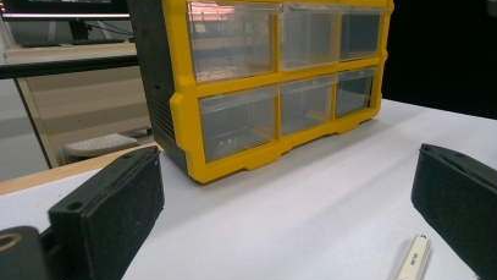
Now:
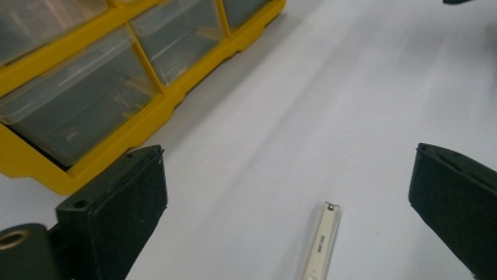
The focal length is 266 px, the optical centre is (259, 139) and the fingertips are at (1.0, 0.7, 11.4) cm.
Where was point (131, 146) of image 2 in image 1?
[245, 166]
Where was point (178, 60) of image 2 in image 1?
[290, 126]
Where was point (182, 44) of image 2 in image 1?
[293, 119]
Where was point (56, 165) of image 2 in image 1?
[204, 156]
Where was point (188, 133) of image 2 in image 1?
[291, 171]
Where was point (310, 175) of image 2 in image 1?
[400, 218]
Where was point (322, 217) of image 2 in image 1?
[414, 242]
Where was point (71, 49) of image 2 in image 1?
[246, 85]
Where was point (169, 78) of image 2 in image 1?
[285, 132]
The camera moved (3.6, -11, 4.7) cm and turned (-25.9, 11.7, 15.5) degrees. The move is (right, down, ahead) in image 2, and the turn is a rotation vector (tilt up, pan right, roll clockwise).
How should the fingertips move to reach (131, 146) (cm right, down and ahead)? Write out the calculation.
Match in image 1: (245, 166)
Lens distortion: small
Corrected for the turn = (245, 166) rotated by (25.9, -11.7, -15.5) degrees = (178, 53)
Disparity in y = 53 - 146 = -93 px
Pixels from centre = 53 - 139 = -86 px
Depth = (focal length * move down - pixels from centre * move ahead) / disparity = (266 * (-11) - (-86) * 4.7) / (-93) = (-2926 - (-404.2)) / (-93) = -2521.8 / (-93) = 27.1 cm
Right of the camera = (x - centre x) * depth / focal length = (131 - 259) * 27.1 / 266 = -13.0 cm
Down from the camera = (y - centre y) * depth / focal length = (146 - 139) * 27.1 / 266 = 0.7 cm
From the fingertips = (right, down, depth) - fingertips = (-13.0, 0.7, 27.1) - (1.0, 0.7, 11.4) = (-14.0, 0.0, 15.7) cm
Would closing now pinch that exact spot? no
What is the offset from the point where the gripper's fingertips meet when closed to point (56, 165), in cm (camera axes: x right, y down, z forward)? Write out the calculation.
Match in image 1: (204, 156)
Lens distortion: small
Corrected for the turn = (204, 156) rotated by (25.9, -11.7, -15.5) degrees = (128, 53)
Disparity in y = 53 - 165 = -112 px
Pixels from centre = 53 - 139 = -86 px
Depth = (focal length * move down - pixels from centre * move ahead) / disparity = (266 * (-11) - (-86) * 4.7) / (-112) = (-2926 - (-404.2)) / (-112) = -2521.8 / (-112) = 22.5 cm
Right of the camera: about -17.3 cm
Down from the camera: about 2.3 cm
From the fingertips = (right, down, depth) - fingertips = (-17.3, 2.3, 22.5) - (1.0, 0.7, 11.4) = (-18.3, 1.6, 11.1) cm
Would closing now pinch that exact spot? no
